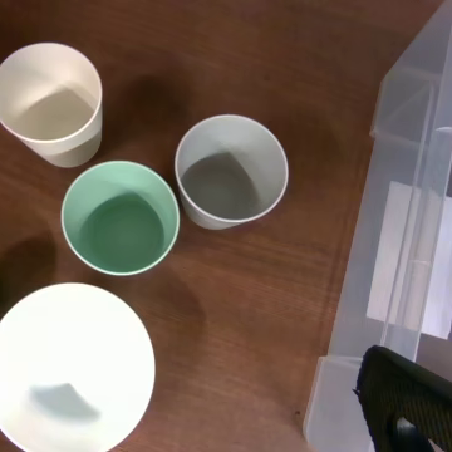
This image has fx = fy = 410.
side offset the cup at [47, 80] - left 97 mm
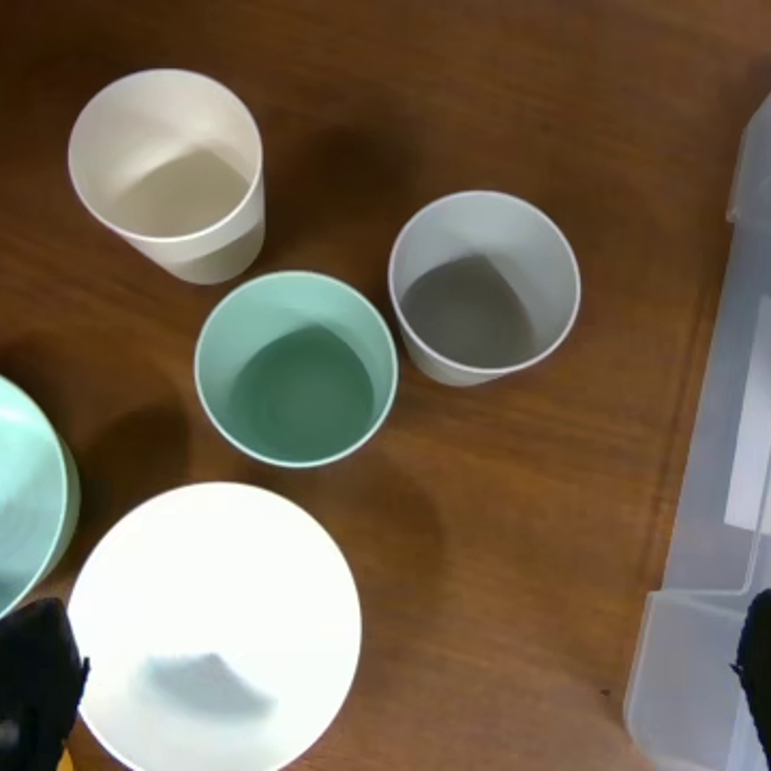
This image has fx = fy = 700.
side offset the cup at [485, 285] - right 34 mm
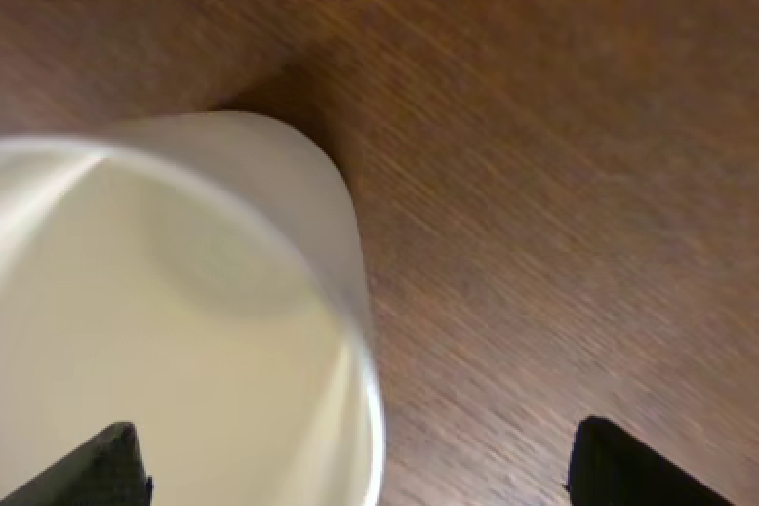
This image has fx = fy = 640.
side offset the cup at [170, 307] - left 48 mm
